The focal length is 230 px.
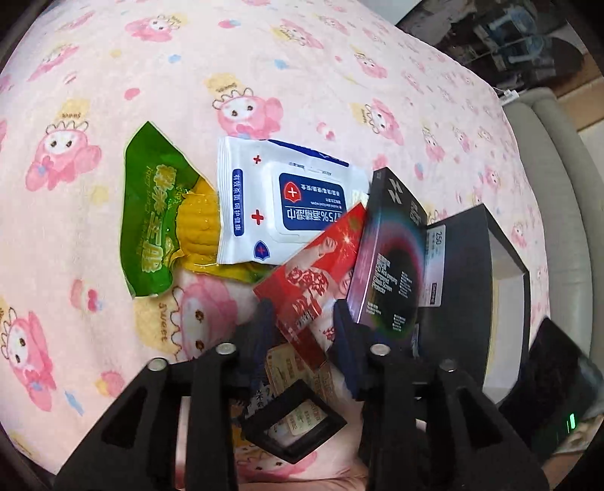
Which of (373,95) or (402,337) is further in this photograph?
(373,95)

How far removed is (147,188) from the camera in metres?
0.12

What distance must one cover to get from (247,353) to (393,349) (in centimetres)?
5.4

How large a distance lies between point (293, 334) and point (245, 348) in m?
0.09

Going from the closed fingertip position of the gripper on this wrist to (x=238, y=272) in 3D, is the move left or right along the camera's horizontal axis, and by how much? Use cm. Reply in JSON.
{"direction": "left", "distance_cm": 4.4}

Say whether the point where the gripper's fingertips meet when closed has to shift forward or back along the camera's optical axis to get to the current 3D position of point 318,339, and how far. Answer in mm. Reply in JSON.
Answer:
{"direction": "forward", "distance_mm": 43}

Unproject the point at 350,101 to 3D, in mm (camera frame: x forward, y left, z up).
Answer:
(266, -66, 199)

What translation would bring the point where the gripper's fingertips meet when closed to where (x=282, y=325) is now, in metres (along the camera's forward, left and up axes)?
(0.028, 0.013, -0.020)

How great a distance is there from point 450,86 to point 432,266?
76.6 cm

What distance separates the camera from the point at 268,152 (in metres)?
0.16

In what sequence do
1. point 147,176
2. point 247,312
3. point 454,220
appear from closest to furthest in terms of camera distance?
point 147,176
point 247,312
point 454,220

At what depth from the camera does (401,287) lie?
205mm

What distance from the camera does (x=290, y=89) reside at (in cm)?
22.4

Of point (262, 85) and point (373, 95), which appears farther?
point (373, 95)

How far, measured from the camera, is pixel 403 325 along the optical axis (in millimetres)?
203

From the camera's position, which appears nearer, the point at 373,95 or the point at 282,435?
the point at 282,435

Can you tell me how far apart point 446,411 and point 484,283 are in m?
0.19

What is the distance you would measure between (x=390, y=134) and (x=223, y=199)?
0.27 metres

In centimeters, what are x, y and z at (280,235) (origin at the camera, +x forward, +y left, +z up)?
(16.2, 1.4, 0.9)

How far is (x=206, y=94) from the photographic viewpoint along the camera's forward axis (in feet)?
0.58

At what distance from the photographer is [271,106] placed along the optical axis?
0.683 ft

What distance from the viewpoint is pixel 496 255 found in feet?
0.90

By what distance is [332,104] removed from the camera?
24.9 centimetres

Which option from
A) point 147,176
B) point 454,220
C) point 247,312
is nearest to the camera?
point 147,176

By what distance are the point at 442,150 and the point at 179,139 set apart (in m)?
0.44

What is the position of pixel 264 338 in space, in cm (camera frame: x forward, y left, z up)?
(9.1, 1.5, -3.8)

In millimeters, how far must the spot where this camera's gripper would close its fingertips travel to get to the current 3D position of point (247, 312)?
56
